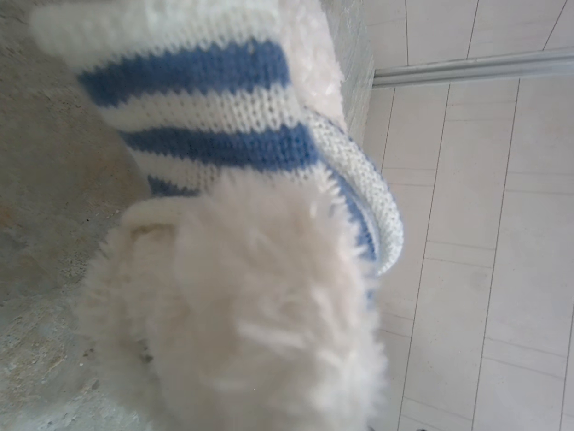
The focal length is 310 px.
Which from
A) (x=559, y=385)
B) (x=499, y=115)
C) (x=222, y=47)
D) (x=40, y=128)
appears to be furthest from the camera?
(x=499, y=115)

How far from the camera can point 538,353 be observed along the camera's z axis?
25.43 inches

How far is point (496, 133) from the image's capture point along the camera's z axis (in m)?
0.759

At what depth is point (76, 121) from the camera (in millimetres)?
154

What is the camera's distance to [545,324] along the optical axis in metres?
0.653

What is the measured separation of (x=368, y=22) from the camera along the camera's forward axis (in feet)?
2.373

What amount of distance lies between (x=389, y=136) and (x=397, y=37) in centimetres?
20.5

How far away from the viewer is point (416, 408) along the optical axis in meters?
0.690

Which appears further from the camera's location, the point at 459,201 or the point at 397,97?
the point at 397,97

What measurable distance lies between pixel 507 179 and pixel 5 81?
85.0 centimetres

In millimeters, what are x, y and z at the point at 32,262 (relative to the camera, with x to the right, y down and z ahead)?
(-125, 21, 138)

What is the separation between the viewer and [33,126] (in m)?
0.135

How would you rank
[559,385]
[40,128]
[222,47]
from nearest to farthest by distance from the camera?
[222,47] → [40,128] → [559,385]

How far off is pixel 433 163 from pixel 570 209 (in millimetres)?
264

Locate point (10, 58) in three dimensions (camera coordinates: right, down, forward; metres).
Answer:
(-0.120, -0.063, 0.127)

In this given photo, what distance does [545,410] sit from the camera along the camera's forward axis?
24.48 inches

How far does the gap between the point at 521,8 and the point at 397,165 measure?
0.332m

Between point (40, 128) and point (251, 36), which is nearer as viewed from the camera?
point (251, 36)

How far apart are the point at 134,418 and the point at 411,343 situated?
0.667 metres

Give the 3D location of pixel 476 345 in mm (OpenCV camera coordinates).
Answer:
(400, 263, 682)

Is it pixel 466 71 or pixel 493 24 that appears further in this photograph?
pixel 466 71

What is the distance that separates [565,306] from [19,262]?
85.7 centimetres

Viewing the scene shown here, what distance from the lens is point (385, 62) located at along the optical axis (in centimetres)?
82.6
